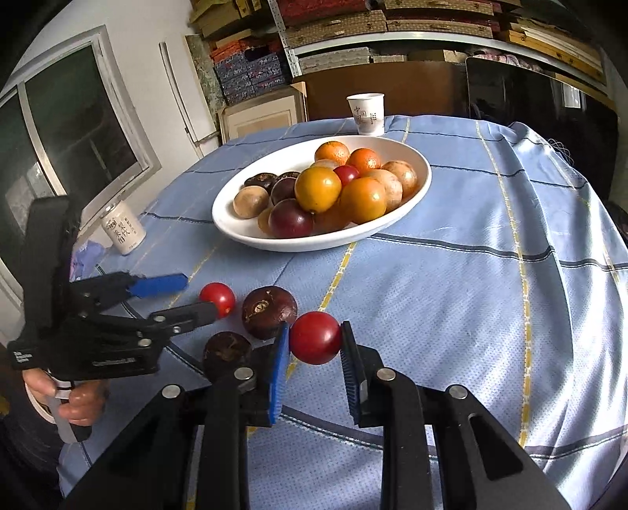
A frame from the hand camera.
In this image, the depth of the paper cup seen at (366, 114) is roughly 15.1 inches.
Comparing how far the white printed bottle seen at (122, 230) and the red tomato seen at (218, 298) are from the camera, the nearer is the red tomato.
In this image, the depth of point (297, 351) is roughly 4.5 inches.
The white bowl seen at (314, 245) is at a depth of 7.3 inches.
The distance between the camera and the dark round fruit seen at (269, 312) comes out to 6.5 inches.
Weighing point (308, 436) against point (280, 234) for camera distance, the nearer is point (308, 436).
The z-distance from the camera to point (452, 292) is 6.3 inches.
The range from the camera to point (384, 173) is 7.8 inches.
